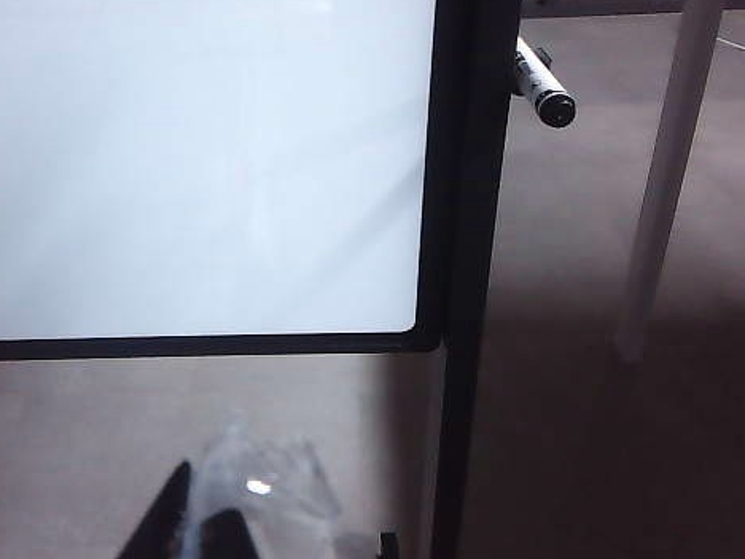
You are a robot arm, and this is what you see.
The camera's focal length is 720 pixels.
Determine whether the whiteboard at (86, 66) is within 130 millimetres of the end-effector fingertips. (yes/no)
no
Determine whether the marker pen is within 600 millimetres of the end-effector fingertips. (yes/no)
yes
